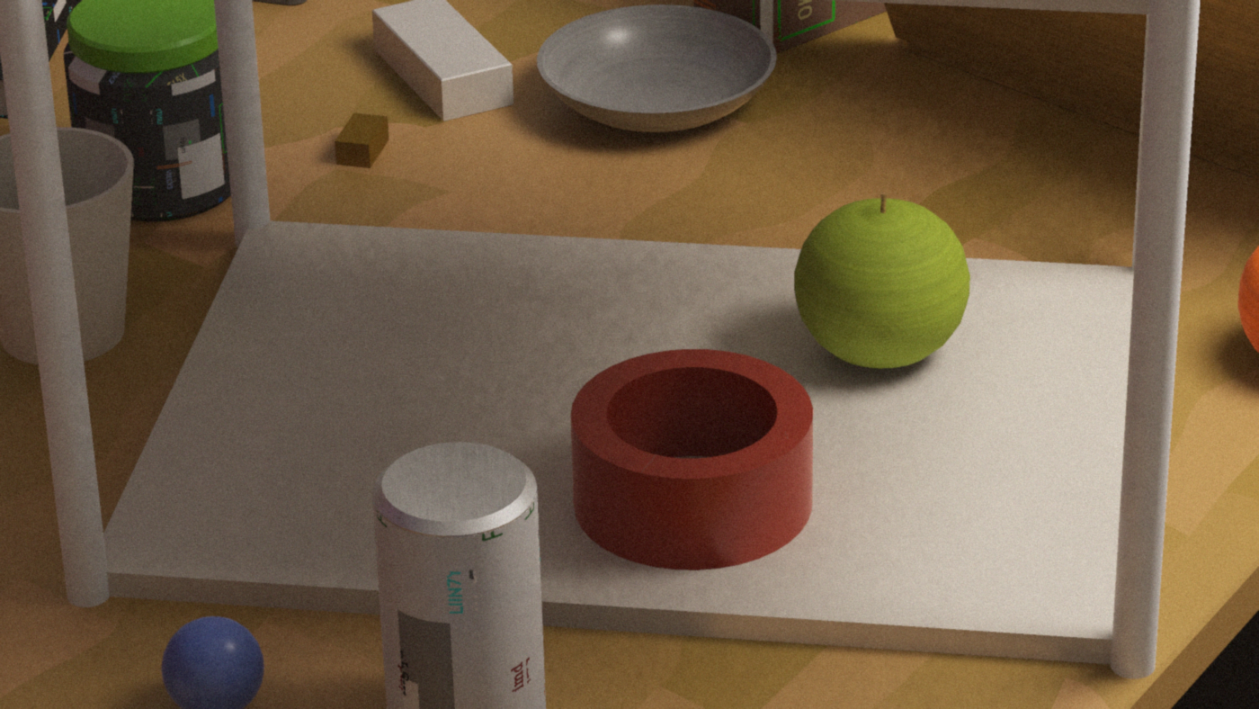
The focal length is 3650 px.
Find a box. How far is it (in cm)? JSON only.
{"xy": [442, 58], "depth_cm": 199.8}
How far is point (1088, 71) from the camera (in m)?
1.94
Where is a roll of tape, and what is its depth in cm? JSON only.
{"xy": [699, 493], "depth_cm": 157.6}
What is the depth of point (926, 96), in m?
2.00
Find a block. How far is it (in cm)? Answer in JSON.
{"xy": [361, 140], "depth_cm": 194.2}
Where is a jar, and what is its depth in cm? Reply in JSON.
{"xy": [153, 98], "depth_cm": 185.7}
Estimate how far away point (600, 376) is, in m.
1.65
